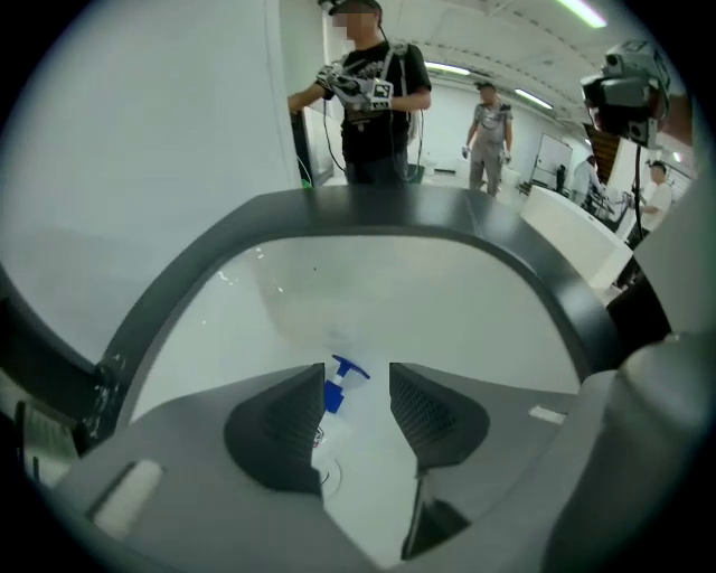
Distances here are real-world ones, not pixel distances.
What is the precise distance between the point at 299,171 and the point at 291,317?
0.555m

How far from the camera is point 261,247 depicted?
168mm

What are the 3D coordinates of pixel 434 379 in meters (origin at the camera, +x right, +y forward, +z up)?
(0.033, 0.063, -0.041)

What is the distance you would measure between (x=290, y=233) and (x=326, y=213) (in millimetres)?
49

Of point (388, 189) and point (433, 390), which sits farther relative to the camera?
point (388, 189)

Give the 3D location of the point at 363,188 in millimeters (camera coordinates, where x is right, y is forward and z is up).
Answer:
(7, 256, 159)

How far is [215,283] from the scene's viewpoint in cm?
13.0

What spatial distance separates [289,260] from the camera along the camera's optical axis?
17.5 centimetres

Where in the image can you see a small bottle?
[336,394]

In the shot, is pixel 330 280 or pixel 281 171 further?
pixel 281 171

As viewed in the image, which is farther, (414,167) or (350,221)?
(414,167)

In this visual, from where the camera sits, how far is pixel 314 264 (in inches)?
6.95

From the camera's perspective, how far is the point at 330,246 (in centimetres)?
17.0

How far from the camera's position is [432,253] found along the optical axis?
0.157 m

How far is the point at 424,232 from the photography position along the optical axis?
0.154 meters

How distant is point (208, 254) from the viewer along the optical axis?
14.9 cm

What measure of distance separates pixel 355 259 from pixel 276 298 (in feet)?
0.336

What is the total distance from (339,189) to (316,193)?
0.128 ft
